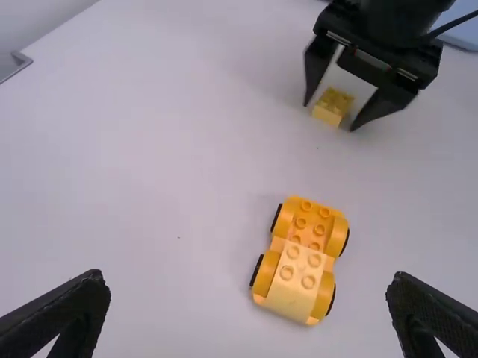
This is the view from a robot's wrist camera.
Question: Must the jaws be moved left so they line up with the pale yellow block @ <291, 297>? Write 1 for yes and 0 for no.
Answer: 0

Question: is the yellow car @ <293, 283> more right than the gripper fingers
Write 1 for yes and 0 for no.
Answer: 1

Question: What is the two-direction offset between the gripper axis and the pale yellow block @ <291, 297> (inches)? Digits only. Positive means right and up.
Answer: 1.2, -3.3

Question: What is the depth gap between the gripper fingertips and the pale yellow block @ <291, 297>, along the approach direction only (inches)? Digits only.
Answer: 2.9

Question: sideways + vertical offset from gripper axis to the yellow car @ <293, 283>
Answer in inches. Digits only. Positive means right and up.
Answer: 1.3, -3.0

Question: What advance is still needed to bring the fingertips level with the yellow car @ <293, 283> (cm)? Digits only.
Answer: 7.8

